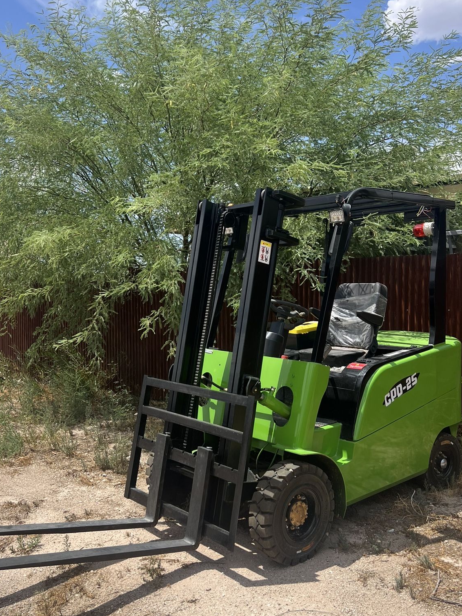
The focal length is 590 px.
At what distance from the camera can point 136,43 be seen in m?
7.77

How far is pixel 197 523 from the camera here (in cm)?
369

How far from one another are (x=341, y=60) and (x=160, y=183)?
271cm

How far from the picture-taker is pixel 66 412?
807 centimetres

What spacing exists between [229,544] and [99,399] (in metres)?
5.69

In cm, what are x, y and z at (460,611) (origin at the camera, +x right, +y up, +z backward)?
(129, -170, -333)

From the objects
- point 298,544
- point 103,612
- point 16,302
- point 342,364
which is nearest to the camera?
point 103,612

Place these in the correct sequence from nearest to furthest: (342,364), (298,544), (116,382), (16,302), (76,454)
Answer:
(298,544) < (342,364) < (76,454) < (16,302) < (116,382)

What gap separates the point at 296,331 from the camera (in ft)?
17.1

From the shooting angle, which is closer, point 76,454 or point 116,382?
point 76,454

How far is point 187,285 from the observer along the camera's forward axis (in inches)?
178

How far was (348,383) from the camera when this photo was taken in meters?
4.41

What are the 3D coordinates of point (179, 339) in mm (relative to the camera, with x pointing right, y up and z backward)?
(-390, -240, -4431)

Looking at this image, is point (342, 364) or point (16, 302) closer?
point (342, 364)

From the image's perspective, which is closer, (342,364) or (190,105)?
(342,364)

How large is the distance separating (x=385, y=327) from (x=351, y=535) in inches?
121

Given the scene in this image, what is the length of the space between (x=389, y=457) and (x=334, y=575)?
3.57ft

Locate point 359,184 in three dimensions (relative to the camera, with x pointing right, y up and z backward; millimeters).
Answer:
(1499, 1440, -6988)

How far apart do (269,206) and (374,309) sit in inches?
60.1

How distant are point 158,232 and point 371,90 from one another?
325cm

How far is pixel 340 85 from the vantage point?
729 centimetres

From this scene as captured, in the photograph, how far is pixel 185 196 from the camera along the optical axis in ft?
21.5

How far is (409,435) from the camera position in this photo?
467cm
